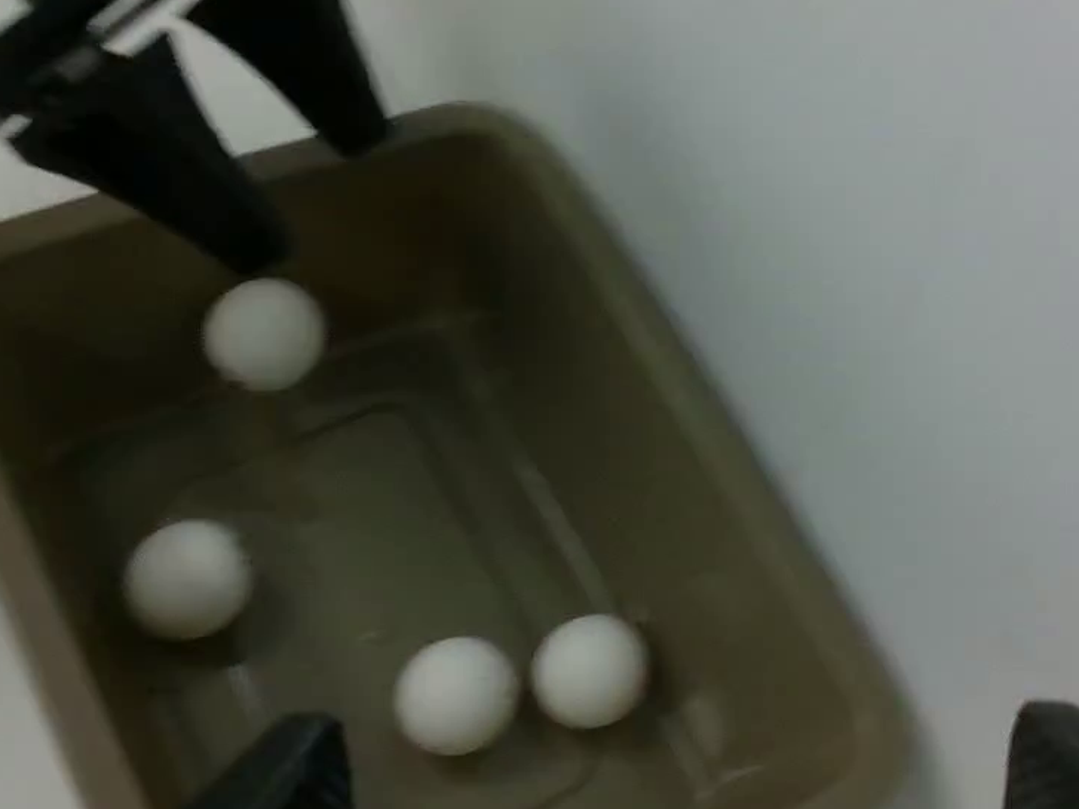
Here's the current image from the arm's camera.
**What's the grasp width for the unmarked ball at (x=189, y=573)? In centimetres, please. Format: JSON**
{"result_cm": 4.2}

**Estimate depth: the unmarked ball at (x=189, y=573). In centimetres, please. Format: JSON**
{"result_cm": 46.6}

